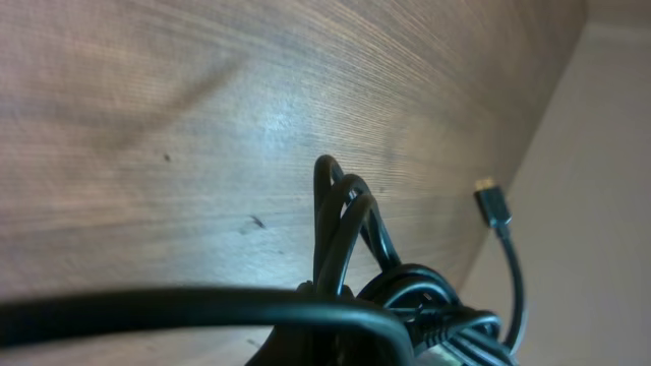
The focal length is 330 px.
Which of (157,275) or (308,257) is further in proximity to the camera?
(308,257)

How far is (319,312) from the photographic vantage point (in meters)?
0.072

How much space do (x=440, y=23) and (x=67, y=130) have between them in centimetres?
30.9

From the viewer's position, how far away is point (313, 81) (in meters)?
0.233

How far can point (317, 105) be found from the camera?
244 mm

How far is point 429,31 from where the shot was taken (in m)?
0.306

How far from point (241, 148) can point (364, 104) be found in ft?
0.393

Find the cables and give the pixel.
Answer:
(341, 220)

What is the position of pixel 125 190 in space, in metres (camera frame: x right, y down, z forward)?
(-0.105, 0.004, 0.172)

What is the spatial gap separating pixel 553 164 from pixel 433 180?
1.492 ft

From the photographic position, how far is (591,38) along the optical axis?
2.227ft

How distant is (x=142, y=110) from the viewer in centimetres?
16.3

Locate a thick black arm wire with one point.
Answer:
[153, 304]

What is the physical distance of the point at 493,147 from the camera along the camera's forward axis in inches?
22.31

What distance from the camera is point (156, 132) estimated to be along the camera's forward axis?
17.1 centimetres

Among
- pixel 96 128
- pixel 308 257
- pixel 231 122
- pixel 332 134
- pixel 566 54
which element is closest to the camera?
pixel 96 128

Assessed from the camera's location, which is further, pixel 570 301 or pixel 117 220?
pixel 570 301

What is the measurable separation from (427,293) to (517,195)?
74.9 cm

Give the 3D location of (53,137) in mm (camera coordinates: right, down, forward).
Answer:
(-119, -20, 142)
